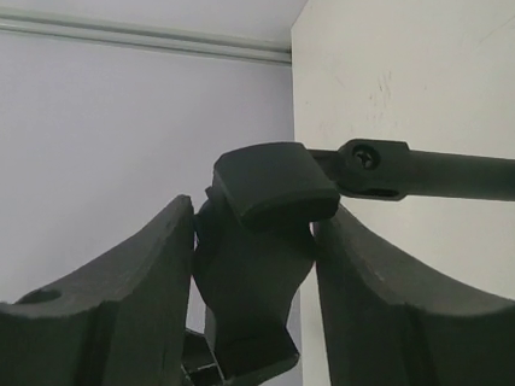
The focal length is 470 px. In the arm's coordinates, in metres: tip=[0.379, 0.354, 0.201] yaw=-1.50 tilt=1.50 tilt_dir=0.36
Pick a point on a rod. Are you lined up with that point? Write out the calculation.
Rod: at (451, 174)
Spot straight below the gripper: right of the image
Offset right in the image ≈ -0.008 m
Offset up in the image ≈ 0.019 m
Image right, in the arm's axes = (cos(yaw), sin(yaw)) = (cos(-1.50), sin(-1.50)) = (0.071, -0.997)
Image up, in the arm's axes = (-sin(yaw), cos(yaw)) = (0.997, 0.071)
Move = offset right · image right + offset up · image up = -0.008 · (0.071, -0.997) + 0.019 · (0.997, 0.071) = (0.018, 0.009) m
Goal = tip + move = (0.379, 0.354) + (0.018, 0.009) = (0.397, 0.363) m
Length of the move = √(0.018² + 0.009²) = 0.02012 m
Lined up (within 0.02 m)? 0.02012 ≥ 0.02, so no
